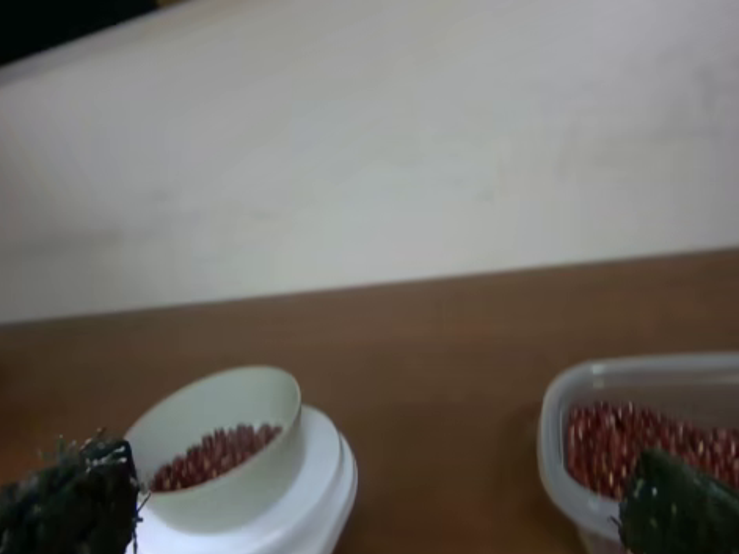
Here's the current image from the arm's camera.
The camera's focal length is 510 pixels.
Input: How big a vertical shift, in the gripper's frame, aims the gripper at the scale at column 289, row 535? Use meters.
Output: Roughly 0.186 m down.
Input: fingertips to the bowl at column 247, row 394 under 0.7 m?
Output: Yes.
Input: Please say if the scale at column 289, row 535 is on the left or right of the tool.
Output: Hmm, left.
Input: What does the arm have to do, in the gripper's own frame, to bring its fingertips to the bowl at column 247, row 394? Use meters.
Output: Move 0.106 m left, 0.161 m down and 0.236 m forward.
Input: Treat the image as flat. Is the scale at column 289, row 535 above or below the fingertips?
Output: In the image, the scale at column 289, row 535 is below the fingertips.
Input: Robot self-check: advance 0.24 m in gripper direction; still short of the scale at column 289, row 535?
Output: No.
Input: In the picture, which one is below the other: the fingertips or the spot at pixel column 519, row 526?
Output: In the picture, the spot at pixel column 519, row 526 is below the fingertips.
